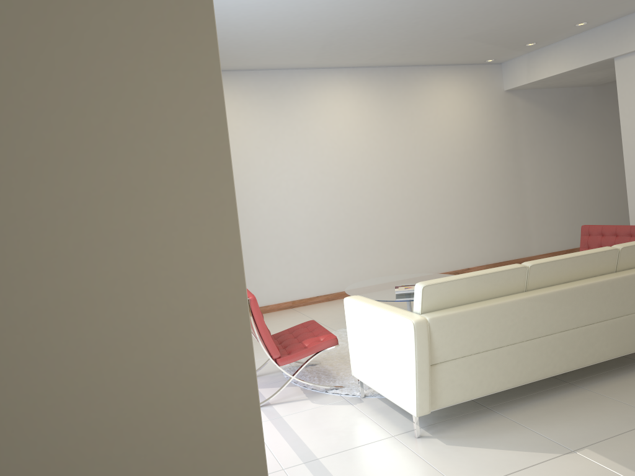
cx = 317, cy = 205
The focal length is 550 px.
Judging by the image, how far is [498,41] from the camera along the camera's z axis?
7.14 m

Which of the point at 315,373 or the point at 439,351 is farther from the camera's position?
the point at 315,373

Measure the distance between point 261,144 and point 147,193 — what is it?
6.17 m

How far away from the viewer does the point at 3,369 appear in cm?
102

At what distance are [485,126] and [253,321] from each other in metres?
5.80

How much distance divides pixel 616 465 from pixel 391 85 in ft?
19.8

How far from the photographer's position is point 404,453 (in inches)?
122

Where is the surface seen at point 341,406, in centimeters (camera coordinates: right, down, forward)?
(17, 141, 385)

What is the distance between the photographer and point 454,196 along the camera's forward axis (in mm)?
8285

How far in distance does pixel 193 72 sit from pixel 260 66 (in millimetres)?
6102

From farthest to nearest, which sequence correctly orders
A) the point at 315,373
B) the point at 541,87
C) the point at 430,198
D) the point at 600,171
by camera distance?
the point at 600,171 > the point at 541,87 > the point at 430,198 > the point at 315,373

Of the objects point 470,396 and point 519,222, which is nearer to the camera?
point 470,396

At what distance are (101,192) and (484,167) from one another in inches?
316

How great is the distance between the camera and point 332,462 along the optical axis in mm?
3080

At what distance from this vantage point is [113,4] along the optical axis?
1093 millimetres

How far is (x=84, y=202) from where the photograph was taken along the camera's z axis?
1069 mm

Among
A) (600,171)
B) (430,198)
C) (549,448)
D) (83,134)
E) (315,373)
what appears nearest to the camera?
(83,134)

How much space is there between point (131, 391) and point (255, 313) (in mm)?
2936

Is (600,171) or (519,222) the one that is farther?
(600,171)

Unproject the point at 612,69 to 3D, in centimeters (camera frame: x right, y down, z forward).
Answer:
(415, -192, 772)

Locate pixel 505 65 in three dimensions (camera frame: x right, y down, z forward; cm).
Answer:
(293, -219, 857)

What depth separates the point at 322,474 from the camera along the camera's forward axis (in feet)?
9.72

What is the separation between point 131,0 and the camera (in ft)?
3.63
